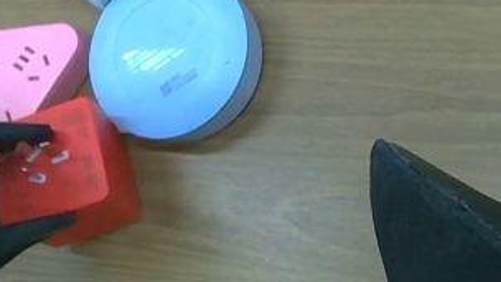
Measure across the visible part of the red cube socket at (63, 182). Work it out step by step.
Physical span ≈ 7.6 cm
Edge pixels: (39, 110), (82, 239)
Span in pixels = √((82 − 39)² + (239 − 110)²) = 136 px
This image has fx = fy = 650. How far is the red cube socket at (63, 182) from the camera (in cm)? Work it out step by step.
Depth = focal length × physical span / span in pixels = 650 × 7.6 / 136 = 36.3 cm
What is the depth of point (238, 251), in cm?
34.9
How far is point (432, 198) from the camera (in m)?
0.109
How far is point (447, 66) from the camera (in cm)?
33.9
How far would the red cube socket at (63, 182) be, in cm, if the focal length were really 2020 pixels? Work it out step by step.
Depth = focal length × physical span / span in pixels = 2020 × 7.6 / 136 = 112.9 cm
